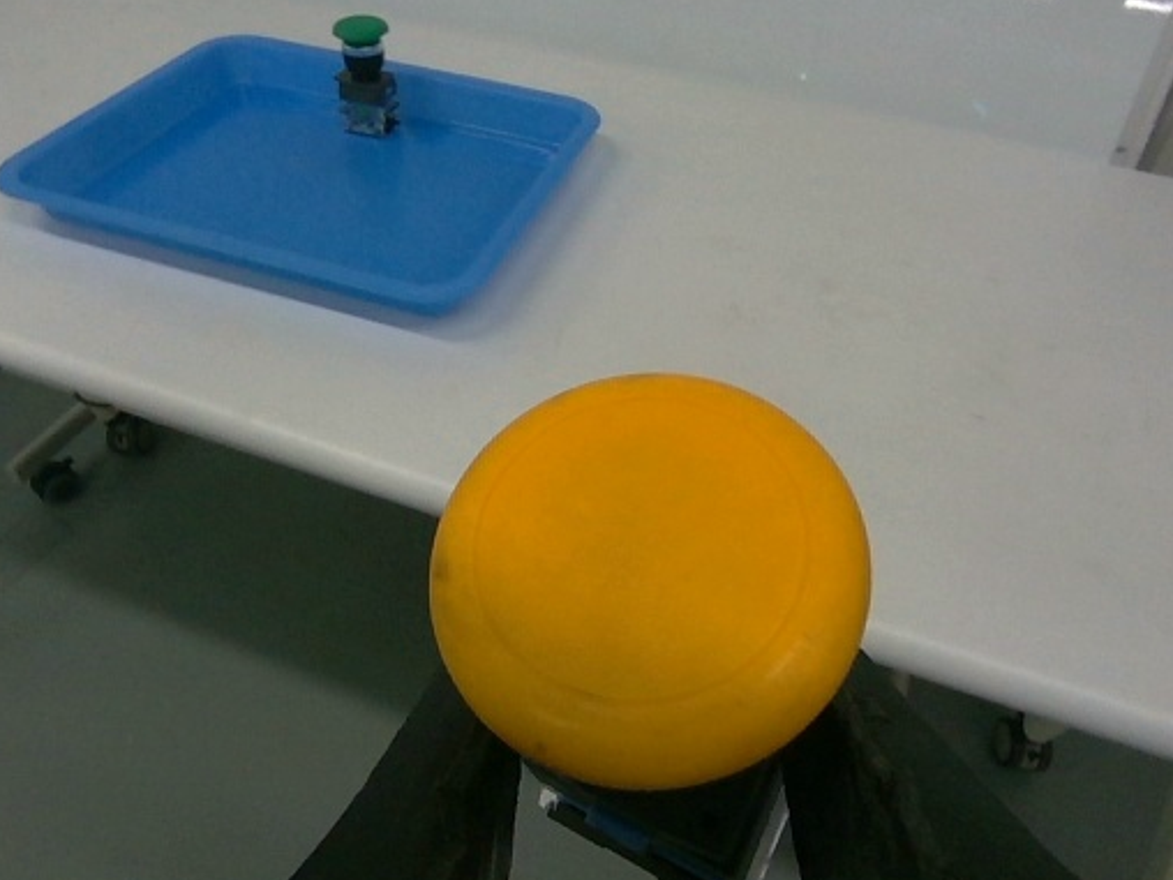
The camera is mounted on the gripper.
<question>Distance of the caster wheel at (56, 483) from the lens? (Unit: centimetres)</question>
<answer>130.1 cm.</answer>
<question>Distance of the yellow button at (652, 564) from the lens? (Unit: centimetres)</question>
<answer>7.2 cm.</answer>
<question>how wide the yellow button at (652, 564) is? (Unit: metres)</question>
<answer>0.035 m.</answer>
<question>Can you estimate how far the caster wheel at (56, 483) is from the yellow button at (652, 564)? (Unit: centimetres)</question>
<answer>142.5 cm.</answer>
